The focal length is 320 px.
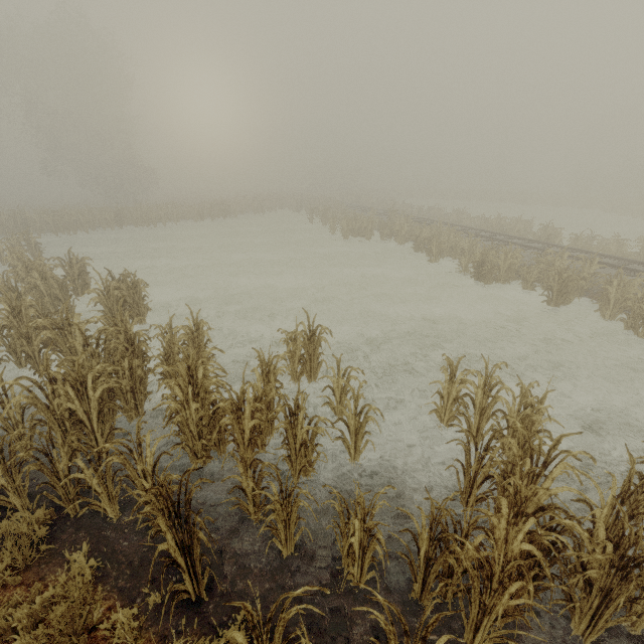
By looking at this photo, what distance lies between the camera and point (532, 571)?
330 centimetres

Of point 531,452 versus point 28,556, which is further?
point 28,556

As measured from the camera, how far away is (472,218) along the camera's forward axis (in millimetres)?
25641

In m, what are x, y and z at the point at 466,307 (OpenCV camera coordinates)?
(5.52, -0.56, 12.31)

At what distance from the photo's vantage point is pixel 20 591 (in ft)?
12.1

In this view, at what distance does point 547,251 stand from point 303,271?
1080cm

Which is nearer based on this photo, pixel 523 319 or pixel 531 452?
pixel 531 452

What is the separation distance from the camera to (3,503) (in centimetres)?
436

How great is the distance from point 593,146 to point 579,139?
3011 mm

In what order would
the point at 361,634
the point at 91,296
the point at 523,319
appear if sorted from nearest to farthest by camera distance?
the point at 361,634, the point at 523,319, the point at 91,296

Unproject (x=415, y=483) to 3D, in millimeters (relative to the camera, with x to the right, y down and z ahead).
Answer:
(1469, 2549, 5082)

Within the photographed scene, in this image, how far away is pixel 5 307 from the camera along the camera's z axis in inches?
301

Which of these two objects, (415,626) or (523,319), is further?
(523,319)

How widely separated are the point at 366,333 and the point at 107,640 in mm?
8280

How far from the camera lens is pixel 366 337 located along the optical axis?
9898mm

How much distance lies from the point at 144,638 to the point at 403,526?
3184 mm

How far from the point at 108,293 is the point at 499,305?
1346 centimetres

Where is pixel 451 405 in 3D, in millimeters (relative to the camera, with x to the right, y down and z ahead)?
(2343, 1505, 5836)

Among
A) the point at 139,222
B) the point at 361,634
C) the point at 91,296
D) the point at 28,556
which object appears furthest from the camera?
the point at 139,222

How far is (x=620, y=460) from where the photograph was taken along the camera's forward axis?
18.2 feet
